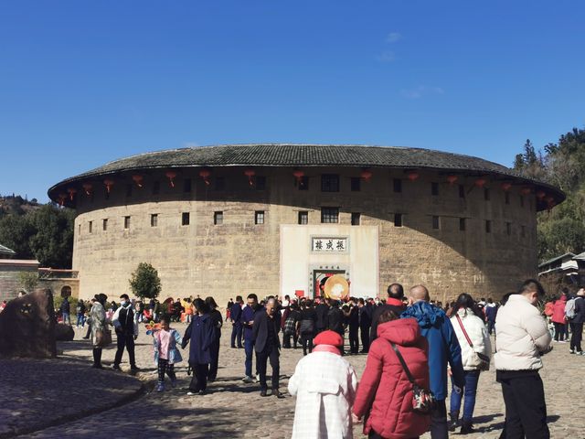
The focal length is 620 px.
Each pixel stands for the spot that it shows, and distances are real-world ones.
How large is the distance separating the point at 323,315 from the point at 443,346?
29.5 feet

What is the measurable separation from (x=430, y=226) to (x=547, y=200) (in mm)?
10634

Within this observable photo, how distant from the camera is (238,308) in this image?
1645 cm

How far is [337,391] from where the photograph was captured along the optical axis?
174 inches

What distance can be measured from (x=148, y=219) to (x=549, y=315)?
68.7ft

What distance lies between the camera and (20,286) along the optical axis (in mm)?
34125

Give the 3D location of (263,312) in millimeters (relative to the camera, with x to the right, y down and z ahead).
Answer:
(-458, 1476, 9820)

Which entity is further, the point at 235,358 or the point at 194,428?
the point at 235,358

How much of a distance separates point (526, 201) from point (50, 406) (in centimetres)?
3334

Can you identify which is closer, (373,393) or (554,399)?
(373,393)

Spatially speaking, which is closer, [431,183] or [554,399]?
[554,399]

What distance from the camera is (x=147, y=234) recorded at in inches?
1289

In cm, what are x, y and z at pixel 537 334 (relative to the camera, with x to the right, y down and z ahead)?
(206, 96, 517)

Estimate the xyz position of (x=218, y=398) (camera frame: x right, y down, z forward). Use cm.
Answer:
(-112, 269, 927)

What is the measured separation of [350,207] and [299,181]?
2912 millimetres

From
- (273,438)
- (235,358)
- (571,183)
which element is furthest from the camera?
(571,183)

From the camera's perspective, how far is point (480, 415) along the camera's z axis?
25.2ft

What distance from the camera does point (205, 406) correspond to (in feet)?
28.3

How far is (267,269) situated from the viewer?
3064 centimetres

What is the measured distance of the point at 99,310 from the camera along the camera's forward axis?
1227cm

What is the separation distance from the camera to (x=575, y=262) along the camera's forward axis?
4584cm

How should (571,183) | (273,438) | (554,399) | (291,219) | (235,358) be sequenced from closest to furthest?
(273,438) → (554,399) → (235,358) → (291,219) → (571,183)

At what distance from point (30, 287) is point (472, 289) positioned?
23.4m
